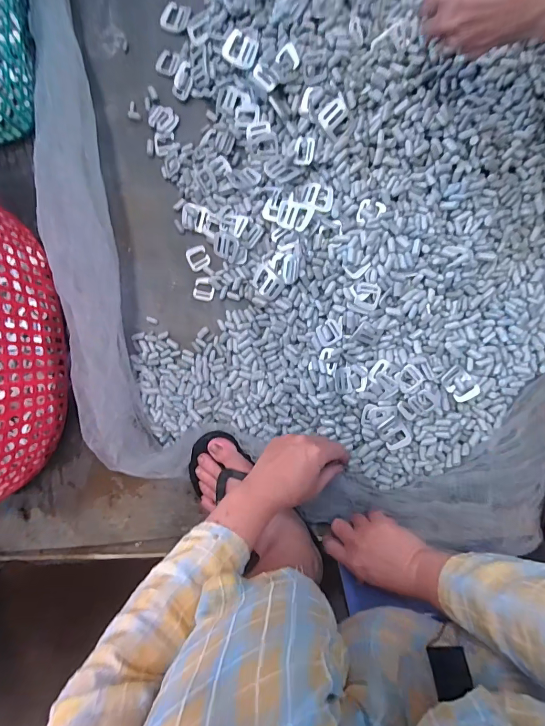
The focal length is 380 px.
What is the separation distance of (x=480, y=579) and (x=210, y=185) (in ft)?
1.757

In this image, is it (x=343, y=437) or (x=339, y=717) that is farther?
(x=343, y=437)

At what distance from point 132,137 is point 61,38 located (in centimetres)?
13.2

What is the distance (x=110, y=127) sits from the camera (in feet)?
1.791

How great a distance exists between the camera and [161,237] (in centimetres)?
53.9

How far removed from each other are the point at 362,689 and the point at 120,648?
175 millimetres

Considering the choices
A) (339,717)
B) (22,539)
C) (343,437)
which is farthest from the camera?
(22,539)

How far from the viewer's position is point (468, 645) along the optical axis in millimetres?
363

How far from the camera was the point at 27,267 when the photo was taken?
1.598ft

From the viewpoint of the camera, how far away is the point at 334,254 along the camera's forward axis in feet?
1.554

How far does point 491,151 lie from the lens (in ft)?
1.464

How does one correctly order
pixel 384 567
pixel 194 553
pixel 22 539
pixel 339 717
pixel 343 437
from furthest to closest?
pixel 22 539 > pixel 343 437 > pixel 384 567 > pixel 194 553 > pixel 339 717

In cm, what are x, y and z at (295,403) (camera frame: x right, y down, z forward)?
(3.0, 5.3, 49.8)

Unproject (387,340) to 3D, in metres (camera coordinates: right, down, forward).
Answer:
(0.148, -0.028, 0.486)

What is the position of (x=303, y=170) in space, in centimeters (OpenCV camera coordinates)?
(4.1, -25.4, 50.1)

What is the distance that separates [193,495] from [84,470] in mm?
173

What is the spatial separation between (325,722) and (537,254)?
52.2cm

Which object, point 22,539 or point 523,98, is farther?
point 22,539

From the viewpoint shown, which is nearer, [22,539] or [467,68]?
[467,68]

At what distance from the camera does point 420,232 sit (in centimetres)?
45.6

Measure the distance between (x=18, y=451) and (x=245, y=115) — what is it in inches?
20.29

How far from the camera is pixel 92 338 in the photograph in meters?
0.463

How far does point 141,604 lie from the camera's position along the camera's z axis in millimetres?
313
